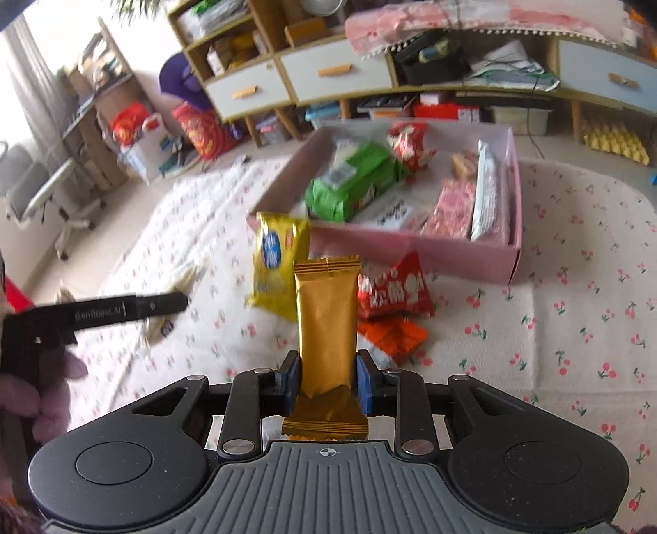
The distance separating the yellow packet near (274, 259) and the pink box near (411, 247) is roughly 114 millimetres.
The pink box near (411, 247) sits 234 millimetres from the camera.
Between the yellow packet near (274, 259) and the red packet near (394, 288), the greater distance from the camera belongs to the yellow packet.
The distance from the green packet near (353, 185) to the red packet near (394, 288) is 116 millimetres.
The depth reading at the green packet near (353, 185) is 280 millimetres.
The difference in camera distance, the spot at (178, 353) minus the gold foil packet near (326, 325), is 146 millimetres.
